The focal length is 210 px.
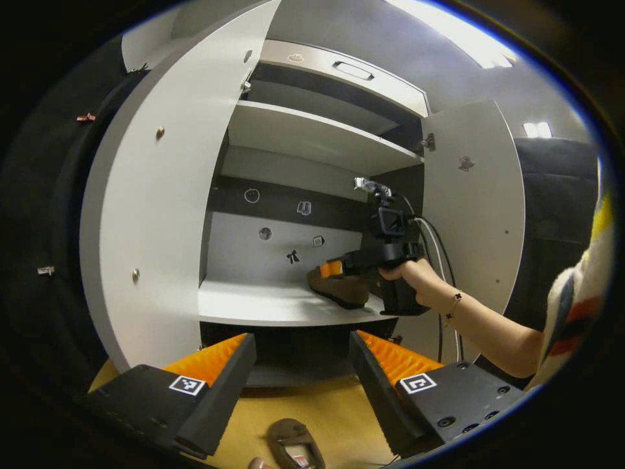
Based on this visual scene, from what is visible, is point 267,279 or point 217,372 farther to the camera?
point 267,279

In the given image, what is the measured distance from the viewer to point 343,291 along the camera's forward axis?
1.601 ft

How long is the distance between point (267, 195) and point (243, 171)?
0.371 ft

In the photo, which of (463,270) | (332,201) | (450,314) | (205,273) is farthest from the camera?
(332,201)

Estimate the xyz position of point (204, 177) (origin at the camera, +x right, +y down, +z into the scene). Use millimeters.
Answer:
(-151, -93, 257)

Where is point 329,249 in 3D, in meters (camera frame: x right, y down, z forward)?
(0.057, 0.054, 0.675)

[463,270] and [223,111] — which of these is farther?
[463,270]

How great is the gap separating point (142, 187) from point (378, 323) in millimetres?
597

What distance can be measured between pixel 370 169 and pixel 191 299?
0.630m

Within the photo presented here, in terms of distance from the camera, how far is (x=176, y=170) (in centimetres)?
14.4

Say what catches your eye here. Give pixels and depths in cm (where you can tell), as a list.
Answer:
- shoe cabinet (314, 140): 47.8 cm
- wooden floor (314, 406)

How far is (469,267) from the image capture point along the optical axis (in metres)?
0.327

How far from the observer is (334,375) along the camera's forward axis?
394mm

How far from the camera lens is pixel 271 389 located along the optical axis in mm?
403

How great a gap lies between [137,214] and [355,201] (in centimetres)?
66.0

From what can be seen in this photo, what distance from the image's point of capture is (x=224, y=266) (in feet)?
1.893

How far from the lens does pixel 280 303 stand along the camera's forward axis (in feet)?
1.530

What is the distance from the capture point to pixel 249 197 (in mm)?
587
